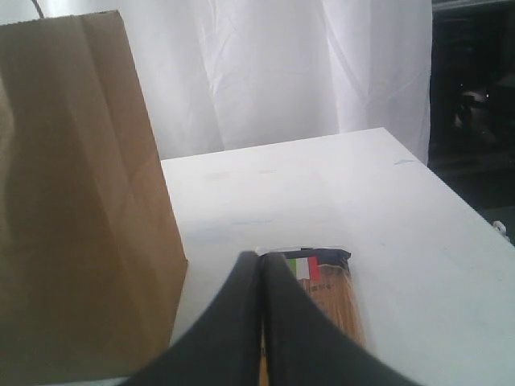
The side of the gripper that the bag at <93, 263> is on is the left.
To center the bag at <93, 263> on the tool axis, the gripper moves 10.8 cm to the left and 7.3 cm down.
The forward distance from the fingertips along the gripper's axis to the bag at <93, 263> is 12.9 cm.
